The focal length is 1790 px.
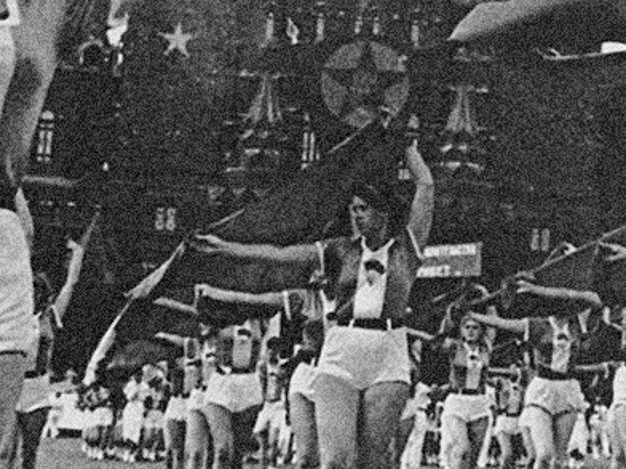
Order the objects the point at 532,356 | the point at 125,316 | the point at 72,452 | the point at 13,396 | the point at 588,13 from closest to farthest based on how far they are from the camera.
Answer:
1. the point at 13,396
2. the point at 588,13
3. the point at 125,316
4. the point at 532,356
5. the point at 72,452

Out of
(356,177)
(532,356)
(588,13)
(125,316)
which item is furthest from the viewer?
(532,356)

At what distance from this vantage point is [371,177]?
1399 cm

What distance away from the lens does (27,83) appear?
5056 millimetres

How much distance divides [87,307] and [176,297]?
0.91 metres

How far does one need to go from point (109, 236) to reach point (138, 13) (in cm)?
1599

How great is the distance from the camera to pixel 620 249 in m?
12.3

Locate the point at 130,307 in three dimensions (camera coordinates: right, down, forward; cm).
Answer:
(-176, 70, 1731)

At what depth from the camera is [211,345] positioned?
2117 centimetres

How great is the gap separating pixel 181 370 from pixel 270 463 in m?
4.92

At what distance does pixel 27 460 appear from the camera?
1796 cm

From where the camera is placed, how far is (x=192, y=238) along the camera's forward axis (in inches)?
554

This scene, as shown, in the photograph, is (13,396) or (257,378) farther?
(257,378)

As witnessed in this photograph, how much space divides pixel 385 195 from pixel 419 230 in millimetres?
567

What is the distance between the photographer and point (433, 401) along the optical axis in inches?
1844

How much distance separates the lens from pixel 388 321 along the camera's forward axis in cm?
1187

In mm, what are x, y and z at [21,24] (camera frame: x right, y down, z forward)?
(-825, -594, 5060)

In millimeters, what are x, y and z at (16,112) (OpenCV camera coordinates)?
(-834, -344, 5040)

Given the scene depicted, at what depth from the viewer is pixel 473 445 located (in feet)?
71.7

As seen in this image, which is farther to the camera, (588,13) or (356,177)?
(356,177)

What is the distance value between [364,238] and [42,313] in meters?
5.82

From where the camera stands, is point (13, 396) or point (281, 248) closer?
point (13, 396)

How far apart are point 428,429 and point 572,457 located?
3477 mm
